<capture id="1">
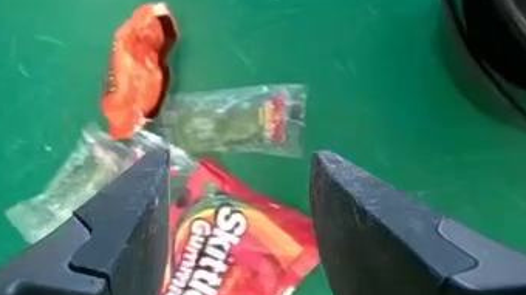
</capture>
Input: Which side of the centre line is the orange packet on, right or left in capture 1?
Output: left
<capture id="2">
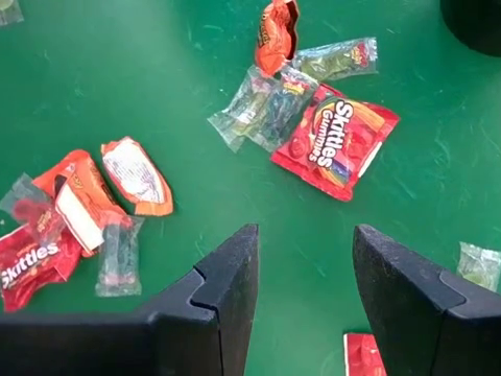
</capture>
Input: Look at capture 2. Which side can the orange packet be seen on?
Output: left
